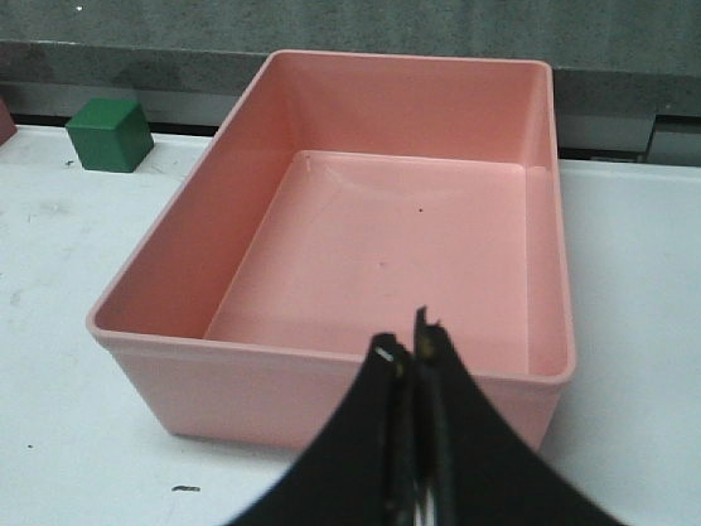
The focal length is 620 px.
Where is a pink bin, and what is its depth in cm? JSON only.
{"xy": [368, 188], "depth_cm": 55.2}
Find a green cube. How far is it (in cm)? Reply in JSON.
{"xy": [110, 135], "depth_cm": 55.8}
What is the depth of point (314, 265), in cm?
48.0
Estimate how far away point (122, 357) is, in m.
0.318
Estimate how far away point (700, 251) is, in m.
0.487
